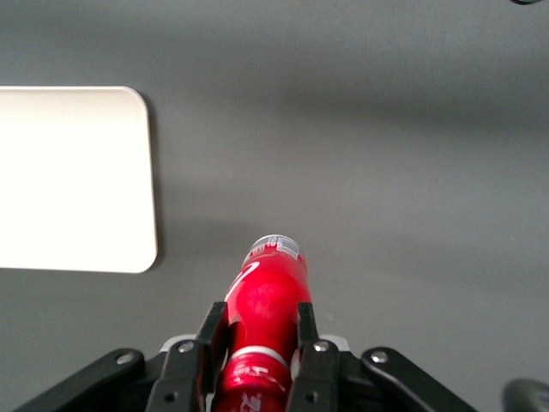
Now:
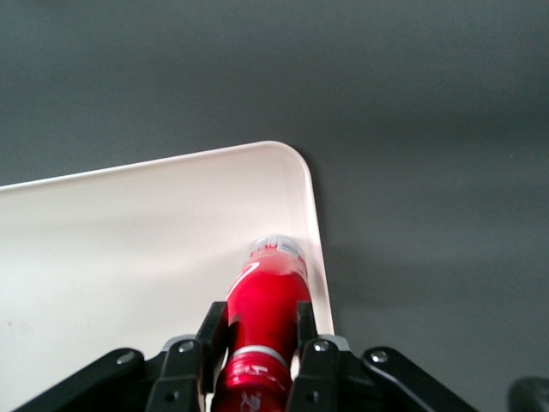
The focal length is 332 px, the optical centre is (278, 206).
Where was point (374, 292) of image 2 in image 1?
[172, 202]
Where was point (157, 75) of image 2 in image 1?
[49, 38]
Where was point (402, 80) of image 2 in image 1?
[202, 69]
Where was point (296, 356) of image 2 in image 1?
moved
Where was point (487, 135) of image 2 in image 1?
[251, 114]
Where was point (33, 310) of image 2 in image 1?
out of view
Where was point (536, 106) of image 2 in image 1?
[282, 100]
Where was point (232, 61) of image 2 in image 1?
[98, 38]
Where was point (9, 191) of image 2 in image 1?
out of view
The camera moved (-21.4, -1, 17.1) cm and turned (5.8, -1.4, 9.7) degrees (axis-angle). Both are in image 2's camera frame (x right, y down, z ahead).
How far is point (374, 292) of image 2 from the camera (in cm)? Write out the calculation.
Match in image 1: (172, 202)
Lens distortion: small
Without the rotation = (172, 202) rotated by (-5.8, 1.4, -9.7) degrees = (184, 253)
Shift in x = 184 - 374 = -190 px
Pixels from centre = 184 - 278 = -94 px
Depth = (focal length * move right - pixels from centre * move ahead) / shift = (332 * (-21.4) - (-94) * 17.1) / (-190) = (-7104.8 - (-1607.4)) / (-190) = -5497.4 / (-190) = 28.9 cm
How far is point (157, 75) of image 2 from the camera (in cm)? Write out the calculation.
Match in image 1: (49, 38)
Lens distortion: small
Without the rotation = (49, 38) rotated by (-5.8, 1.4, -9.7) degrees = (48, 118)
Shift in x = 48 - 157 = -109 px
Pixels from centre = 48 - 278 = -230 px
Depth = (focal length * move right - pixels from centre * move ahead) / shift = (332 * (-21.4) - (-230) * 17.1) / (-109) = (-7104.8 - (-3933)) / (-109) = -3171.8 / (-109) = 29.1 cm
